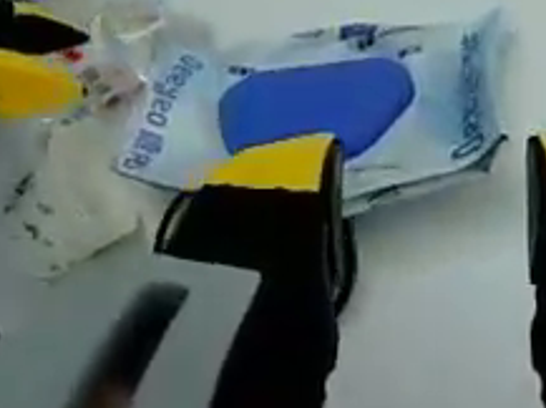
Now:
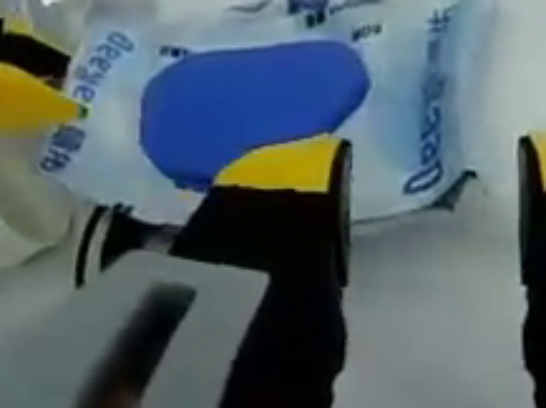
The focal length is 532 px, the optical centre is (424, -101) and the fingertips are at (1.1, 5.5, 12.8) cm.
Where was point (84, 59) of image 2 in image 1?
[160, 76]
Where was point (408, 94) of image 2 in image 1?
[448, 99]
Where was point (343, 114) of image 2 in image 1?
[393, 116]
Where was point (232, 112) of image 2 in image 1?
[297, 117]
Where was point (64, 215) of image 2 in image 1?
[133, 210]
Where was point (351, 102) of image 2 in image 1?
[399, 106]
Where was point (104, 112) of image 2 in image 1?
[182, 120]
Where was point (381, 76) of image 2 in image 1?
[424, 86]
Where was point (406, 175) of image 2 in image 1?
[452, 146]
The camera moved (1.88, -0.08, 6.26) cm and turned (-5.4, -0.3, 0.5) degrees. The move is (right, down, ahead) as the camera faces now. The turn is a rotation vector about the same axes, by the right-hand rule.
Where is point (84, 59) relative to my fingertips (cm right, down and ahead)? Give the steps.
Same point in image 1: (160, 76)
Lens distortion: too large to triangulate
Depth by eye ≈ 22.3 cm
Right of the camera ≈ -17.5 cm
Down from the camera ≈ 8.2 cm
Offset = (right, down, depth) - fingertips = (-17.5, 8.2, 22.3) - (1.1, 5.5, 12.8) = (-18.6, 2.7, 9.5) cm
Between the fingers? no
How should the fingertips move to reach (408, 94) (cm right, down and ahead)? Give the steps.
Same point in image 1: (448, 99)
Lens distortion: small
Without the rotation = (448, 99) rotated by (5.4, 0.3, -0.5) degrees = (452, 43)
Parallax in y = 43 - 94 = -51 px
Pixels from centre = 43 - (-101) = 144 px
Depth = (focal length · move down - pixels from centre · move ahead) / parallax = (532 · (-0.08) - 144 · 6.26) / (-51) = (-42.56 - 901.44) / (-51) = -944 / (-51) = 18.5 cm
Right of the camera ≈ -0.6 cm
Down from the camera ≈ 7.1 cm
Offset = (right, down, depth) - fingertips = (-0.6, 7.1, 18.5) - (1.1, 5.5, 12.8) = (-1.7, 1.6, 5.7) cm
Between the fingers? no
